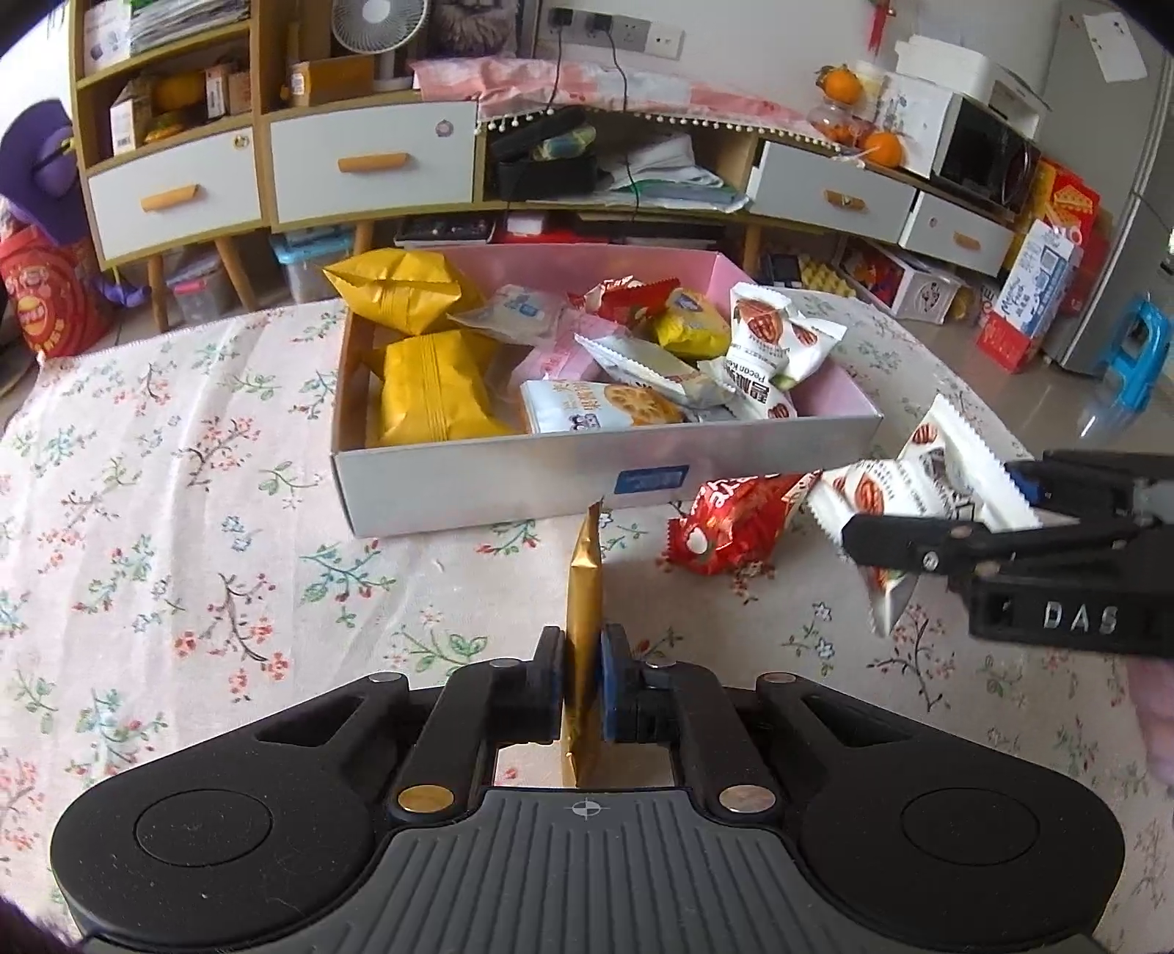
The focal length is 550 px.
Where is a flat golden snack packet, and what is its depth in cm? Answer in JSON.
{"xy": [585, 588], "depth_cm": 12.1}
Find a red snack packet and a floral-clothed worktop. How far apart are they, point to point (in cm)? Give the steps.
Red snack packet: pixel (734, 522), depth ≈ 20.3 cm
Floral-clothed worktop: pixel (184, 514), depth ≈ 21.2 cm
Difference in the image plane ≈ 25.0 cm
Depth difference = 21.2 − 20.3 = 0.9 cm
Straight-line distance = √(difference in the image plane² + depth difference²) = √(25.0² + 0.9²) = 25.0 cm
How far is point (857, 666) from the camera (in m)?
0.200
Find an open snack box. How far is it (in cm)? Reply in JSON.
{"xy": [588, 478], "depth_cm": 22.1}
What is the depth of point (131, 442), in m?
0.238
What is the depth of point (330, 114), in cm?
66.7
